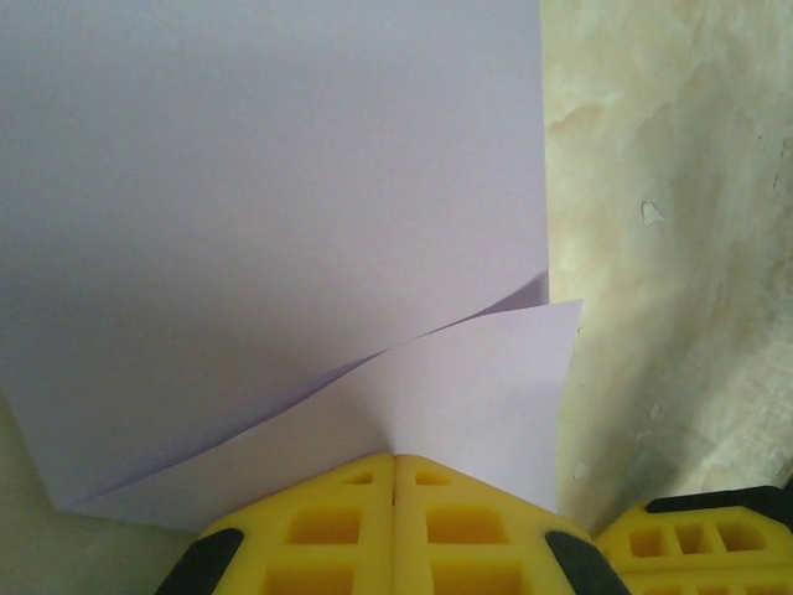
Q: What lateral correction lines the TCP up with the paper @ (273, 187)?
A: Left by 0.7 in.
